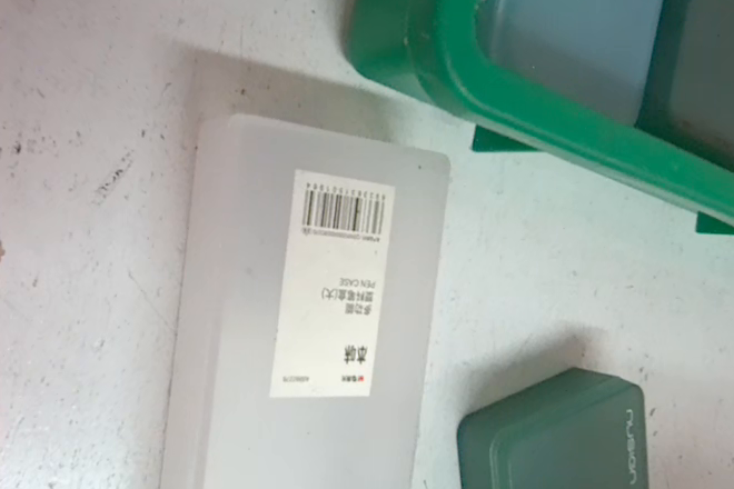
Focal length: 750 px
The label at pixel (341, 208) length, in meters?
0.055m.
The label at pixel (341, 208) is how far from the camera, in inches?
7.7in.
